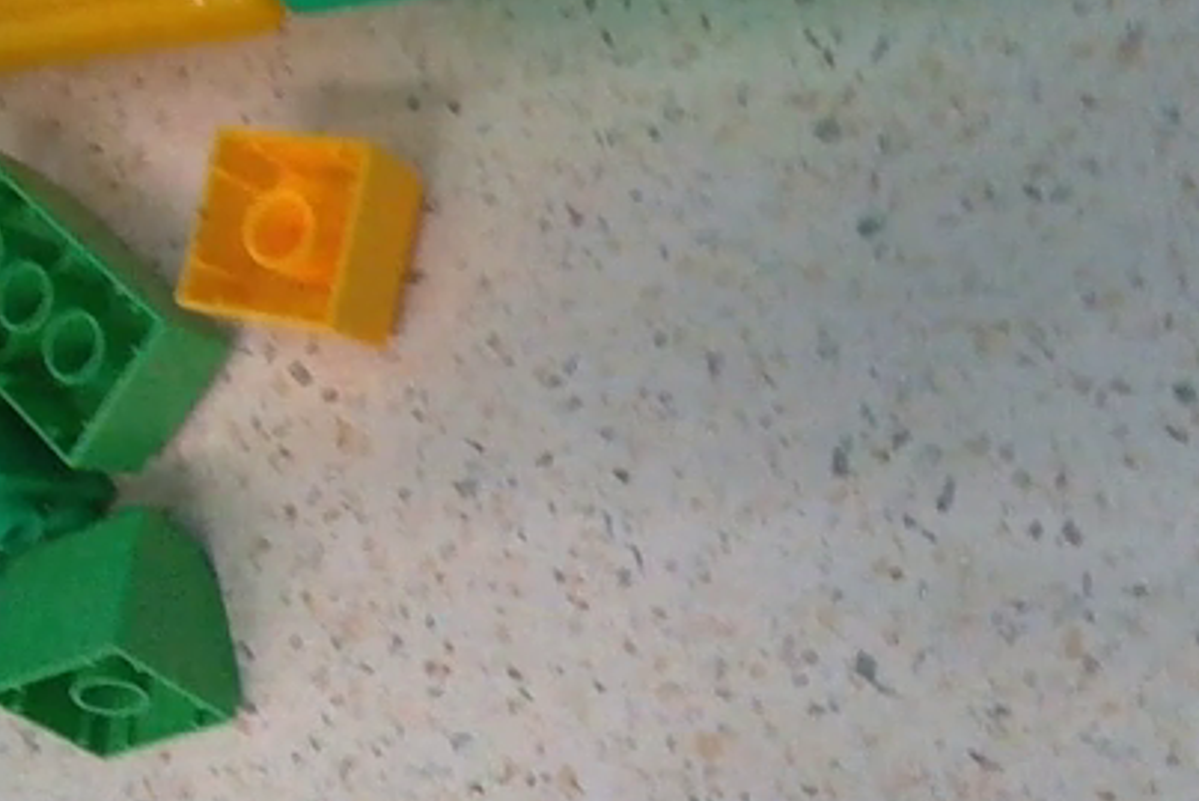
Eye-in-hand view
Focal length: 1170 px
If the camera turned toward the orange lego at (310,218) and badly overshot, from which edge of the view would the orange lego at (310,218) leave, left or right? right
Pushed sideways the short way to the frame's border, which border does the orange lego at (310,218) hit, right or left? left
